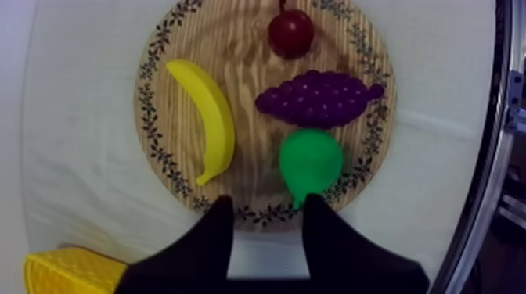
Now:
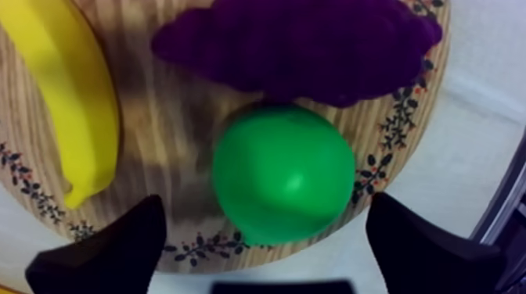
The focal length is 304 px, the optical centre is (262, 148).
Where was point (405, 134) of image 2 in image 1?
[377, 146]
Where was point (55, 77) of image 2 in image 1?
[211, 111]
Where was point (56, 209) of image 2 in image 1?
[187, 187]
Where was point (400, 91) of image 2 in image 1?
[370, 122]
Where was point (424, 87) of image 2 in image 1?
[384, 119]
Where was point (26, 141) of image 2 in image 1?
[178, 148]
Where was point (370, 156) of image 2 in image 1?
[359, 159]
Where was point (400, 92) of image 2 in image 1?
[371, 123]
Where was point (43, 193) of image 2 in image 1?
[181, 177]
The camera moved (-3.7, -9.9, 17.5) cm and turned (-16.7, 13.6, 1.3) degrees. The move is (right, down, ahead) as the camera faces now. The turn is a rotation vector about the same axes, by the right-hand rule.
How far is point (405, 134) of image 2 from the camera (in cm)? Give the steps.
In image 1: (377, 146)
Lens distortion: too large to triangulate
Estimated depth ≈ 17.7 cm
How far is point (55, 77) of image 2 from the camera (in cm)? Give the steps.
In image 1: (211, 111)
Lens distortion: too large to triangulate
Estimated depth ≈ 11.5 cm
